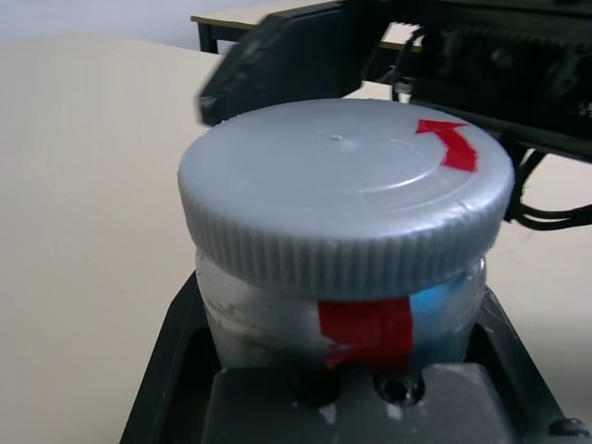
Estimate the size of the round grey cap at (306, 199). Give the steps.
Actual span ≈ 5.6 cm
Edges: (182, 199), (508, 199)
Span in the image = 508 - 182 = 326 px
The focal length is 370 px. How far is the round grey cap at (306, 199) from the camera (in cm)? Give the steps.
Distance from the camera = focal length · actual span / span in the image = 370 · 5.6 / 326 = 6.4 cm
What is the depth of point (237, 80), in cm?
10.1
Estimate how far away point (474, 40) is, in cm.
12.3
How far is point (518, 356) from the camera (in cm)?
7.4
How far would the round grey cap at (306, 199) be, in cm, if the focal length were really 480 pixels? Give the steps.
Distance from the camera = focal length · actual span / span in the image = 480 · 5.6 / 326 = 8.2 cm
